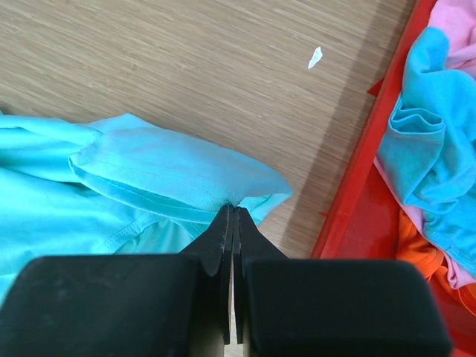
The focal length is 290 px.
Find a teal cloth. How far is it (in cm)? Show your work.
Position in the image: (427, 155)
Edges: (426, 27), (426, 239)
Size in pixels = 239 - 27 = 212 px
Physical size ≈ 19.0 cm
Distance from the camera = focal length * physical size / size in pixels = 290 * 19.0 / 212 = 26.0 cm
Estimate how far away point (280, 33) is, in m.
0.332
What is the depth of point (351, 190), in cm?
24.0
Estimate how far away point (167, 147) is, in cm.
19.0
